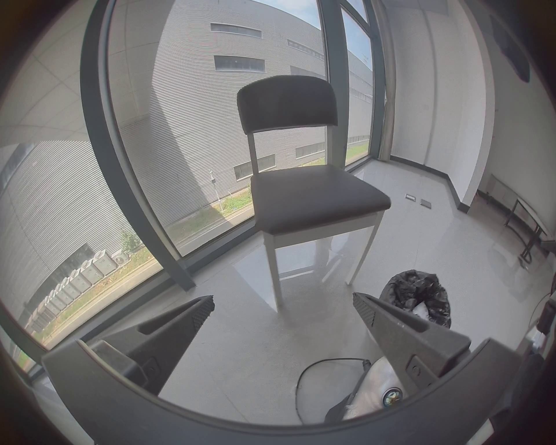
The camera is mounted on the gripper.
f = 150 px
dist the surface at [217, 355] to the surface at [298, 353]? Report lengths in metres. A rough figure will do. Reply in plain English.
About 0.29 metres.
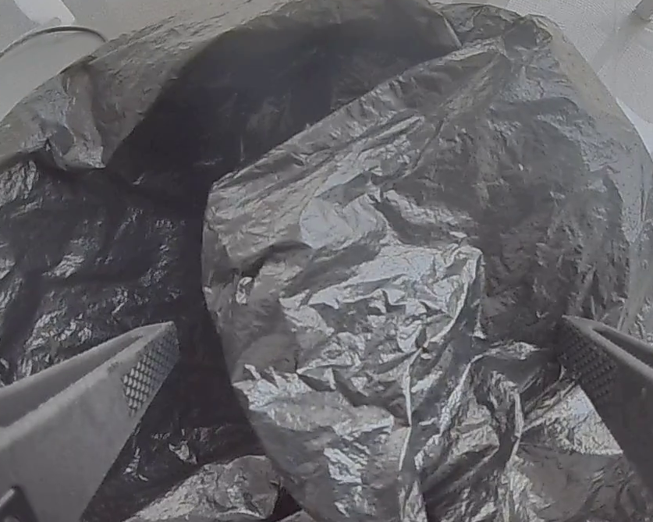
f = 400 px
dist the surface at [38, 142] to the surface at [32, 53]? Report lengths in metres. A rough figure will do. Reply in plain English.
About 0.41 metres.
